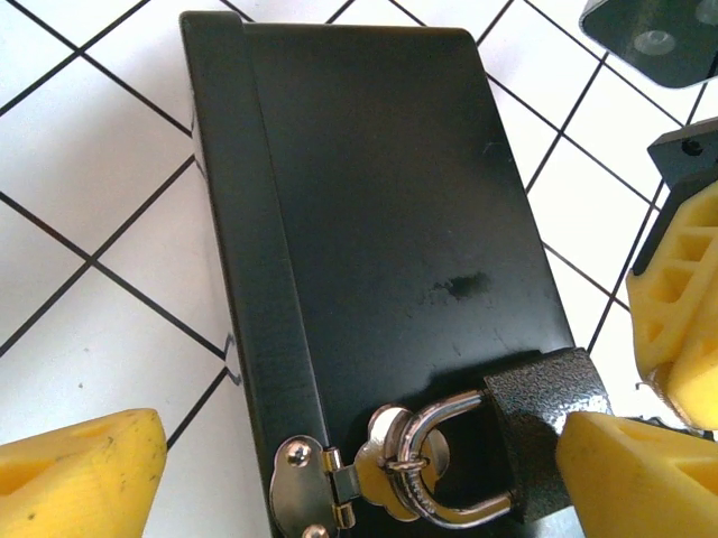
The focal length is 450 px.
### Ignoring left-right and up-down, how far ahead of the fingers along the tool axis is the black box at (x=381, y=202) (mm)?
37

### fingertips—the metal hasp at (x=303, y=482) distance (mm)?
15

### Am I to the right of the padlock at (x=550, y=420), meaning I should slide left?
No

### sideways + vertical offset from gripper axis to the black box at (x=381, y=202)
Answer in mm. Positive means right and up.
[5, 39]

